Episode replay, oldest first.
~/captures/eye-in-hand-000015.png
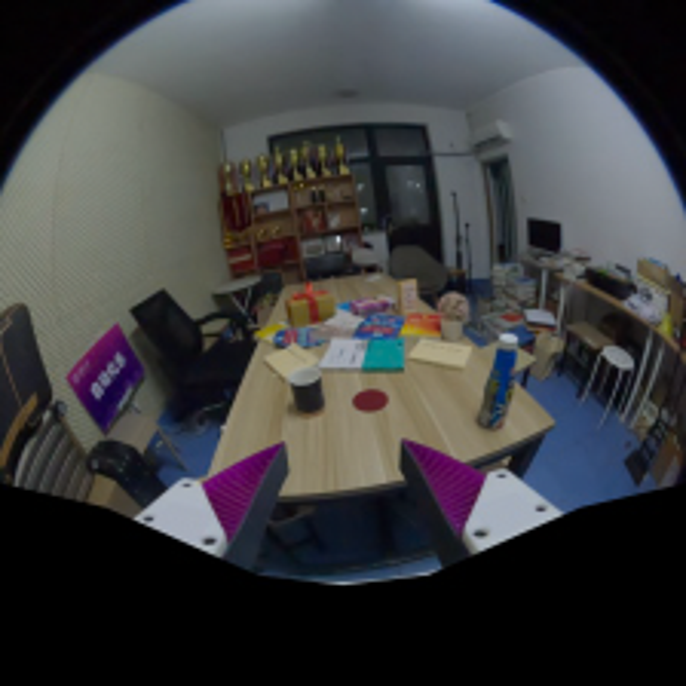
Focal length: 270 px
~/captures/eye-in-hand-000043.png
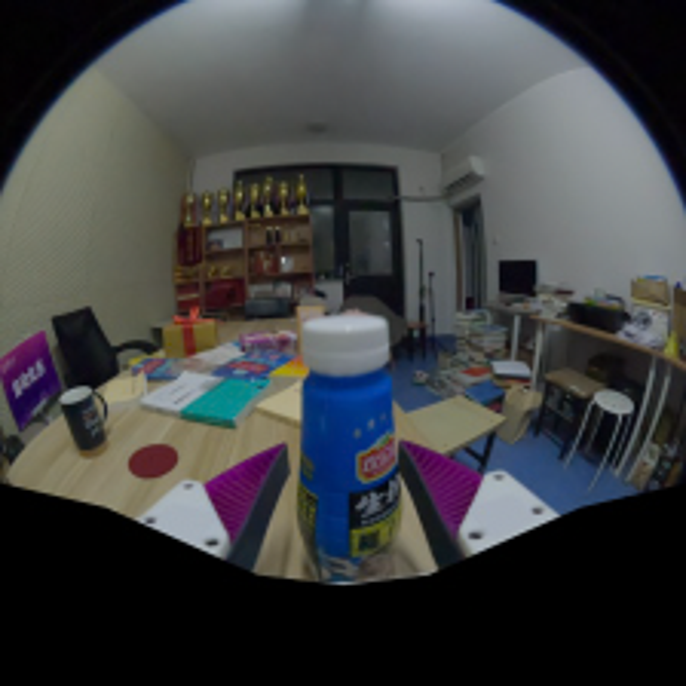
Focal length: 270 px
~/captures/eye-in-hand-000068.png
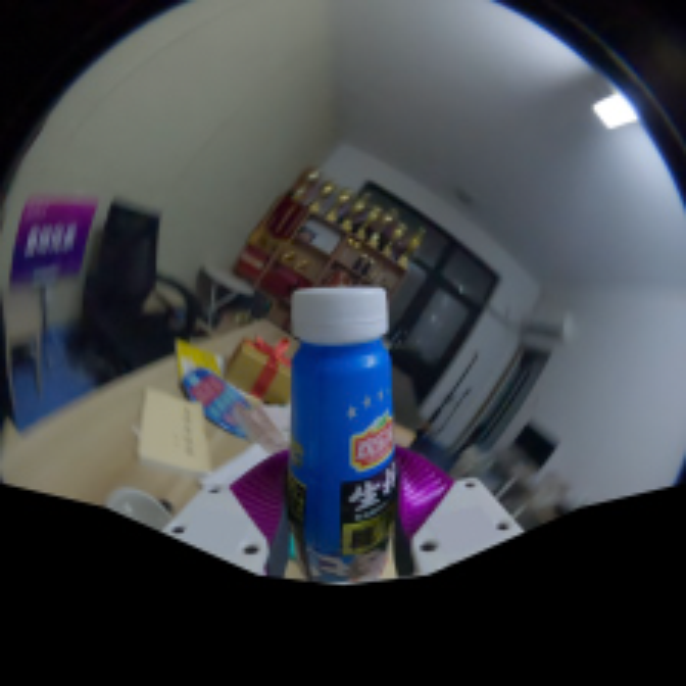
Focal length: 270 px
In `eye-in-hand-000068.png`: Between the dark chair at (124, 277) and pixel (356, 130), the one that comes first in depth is the dark chair at (124, 277).
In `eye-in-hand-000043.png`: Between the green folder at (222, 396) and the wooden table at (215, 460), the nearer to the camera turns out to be the wooden table.
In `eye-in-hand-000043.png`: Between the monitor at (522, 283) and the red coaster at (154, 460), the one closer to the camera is the red coaster.
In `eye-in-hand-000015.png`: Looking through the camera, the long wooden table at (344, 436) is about fifty-seven centimetres away.
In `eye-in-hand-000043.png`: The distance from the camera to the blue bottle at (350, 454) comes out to ten centimetres.
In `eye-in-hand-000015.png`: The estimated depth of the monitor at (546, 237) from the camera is two hundred four centimetres.
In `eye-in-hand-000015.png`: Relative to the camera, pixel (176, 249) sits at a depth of two hundred centimetres.
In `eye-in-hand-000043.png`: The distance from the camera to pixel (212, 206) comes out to two hundred eighty-nine centimetres.
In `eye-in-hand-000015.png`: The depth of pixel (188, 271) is two hundred twenty-four centimetres.
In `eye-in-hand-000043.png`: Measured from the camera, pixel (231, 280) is three hundred six centimetres away.
